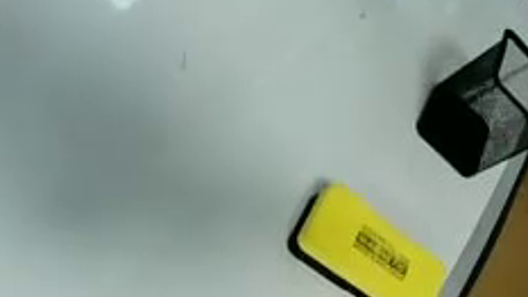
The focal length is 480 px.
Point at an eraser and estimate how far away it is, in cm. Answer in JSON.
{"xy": [372, 255], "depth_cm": 30.7}
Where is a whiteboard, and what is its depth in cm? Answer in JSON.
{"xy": [7, 128], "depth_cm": 25.2}
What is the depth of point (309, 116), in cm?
35.4
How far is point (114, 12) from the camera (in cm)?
30.9
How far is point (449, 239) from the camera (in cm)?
37.7
